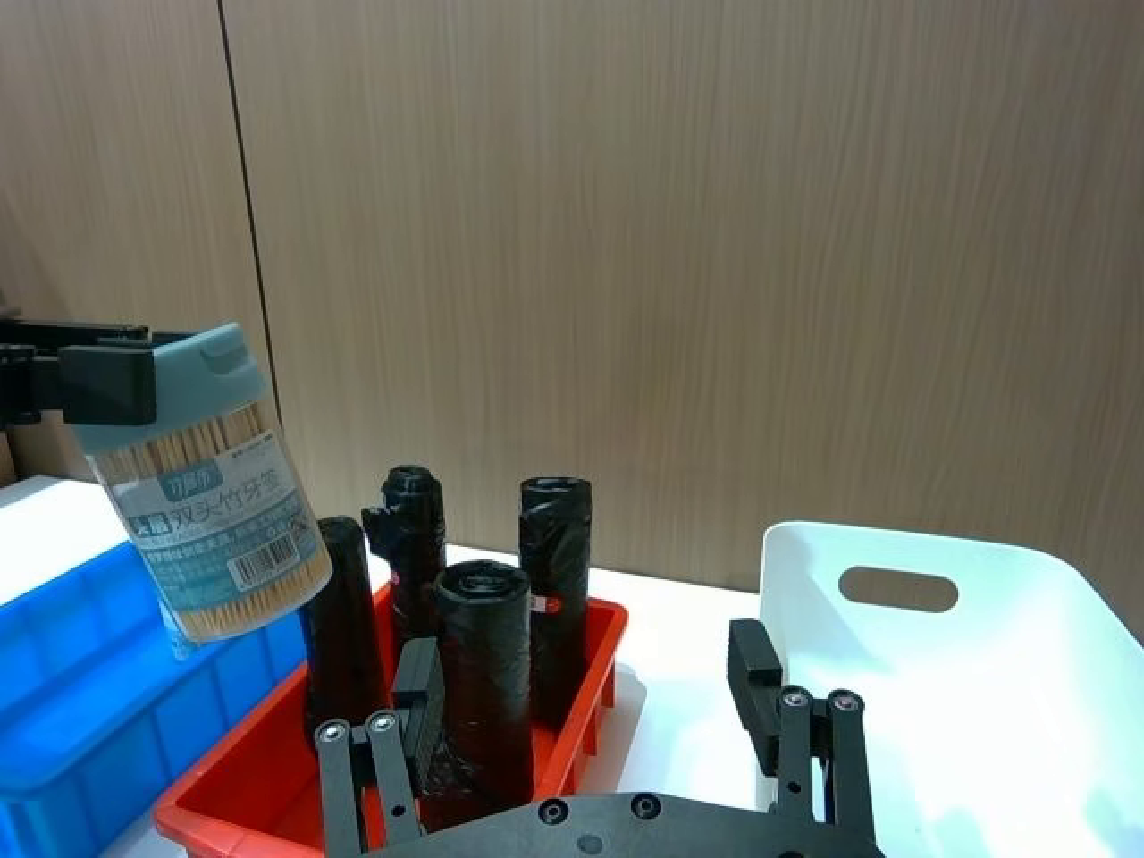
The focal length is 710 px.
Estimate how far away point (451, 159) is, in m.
0.584
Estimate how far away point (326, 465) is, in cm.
72.3
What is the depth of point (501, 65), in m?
0.548
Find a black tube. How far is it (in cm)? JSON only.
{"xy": [344, 683], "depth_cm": 38.9}
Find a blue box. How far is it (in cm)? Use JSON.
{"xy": [84, 758], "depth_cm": 35.2}
